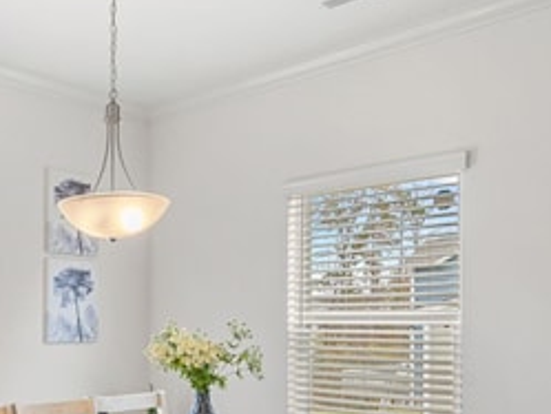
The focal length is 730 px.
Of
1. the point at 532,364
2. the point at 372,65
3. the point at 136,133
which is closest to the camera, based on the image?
the point at 532,364

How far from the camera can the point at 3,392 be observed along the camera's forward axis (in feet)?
12.1

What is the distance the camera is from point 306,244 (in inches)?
161

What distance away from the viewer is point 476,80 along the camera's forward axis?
11.9 ft

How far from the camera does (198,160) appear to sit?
15.0ft

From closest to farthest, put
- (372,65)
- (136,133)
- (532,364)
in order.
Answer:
(532,364), (372,65), (136,133)

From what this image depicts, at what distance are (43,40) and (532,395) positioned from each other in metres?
2.76

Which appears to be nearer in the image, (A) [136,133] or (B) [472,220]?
(B) [472,220]

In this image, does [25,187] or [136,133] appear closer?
[25,187]

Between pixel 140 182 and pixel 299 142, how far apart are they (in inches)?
46.4

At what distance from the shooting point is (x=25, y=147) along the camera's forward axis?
4.03m

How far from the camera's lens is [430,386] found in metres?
3.58

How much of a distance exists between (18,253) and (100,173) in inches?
27.3

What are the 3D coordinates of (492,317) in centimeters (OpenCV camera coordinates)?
(91, 50, 345)

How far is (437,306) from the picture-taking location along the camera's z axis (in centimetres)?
363

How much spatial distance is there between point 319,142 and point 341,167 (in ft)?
0.66

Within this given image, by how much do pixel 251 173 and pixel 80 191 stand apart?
101 centimetres

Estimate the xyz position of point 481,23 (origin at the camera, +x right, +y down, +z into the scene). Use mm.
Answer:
(856, -782, 3644)

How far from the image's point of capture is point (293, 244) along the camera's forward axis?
411 centimetres

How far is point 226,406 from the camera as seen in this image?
13.7 ft

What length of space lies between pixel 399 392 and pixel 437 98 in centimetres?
139

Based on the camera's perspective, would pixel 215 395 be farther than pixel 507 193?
Yes

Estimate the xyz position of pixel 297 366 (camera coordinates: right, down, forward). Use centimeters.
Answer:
(11, 86, 400)
